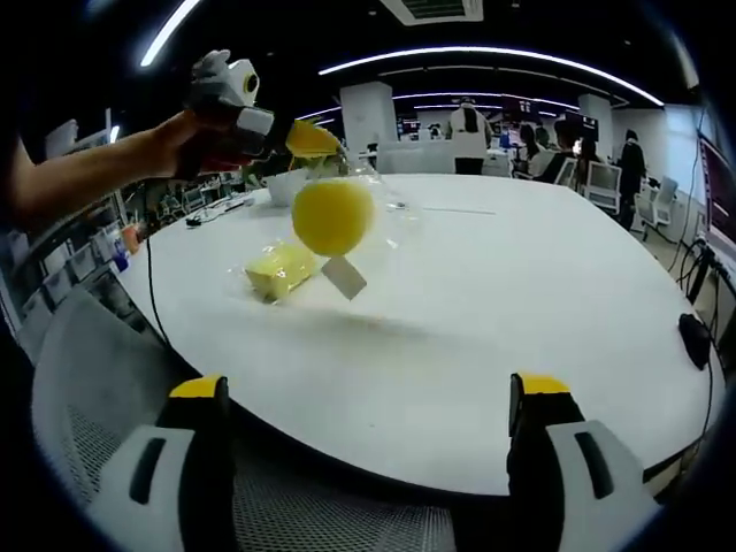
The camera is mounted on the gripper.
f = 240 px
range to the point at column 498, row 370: 7.2 in
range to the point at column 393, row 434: 6.0 in
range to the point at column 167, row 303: 13.9 in
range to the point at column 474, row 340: 8.6 in
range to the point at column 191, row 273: 17.9 in
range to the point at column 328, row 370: 8.4 in
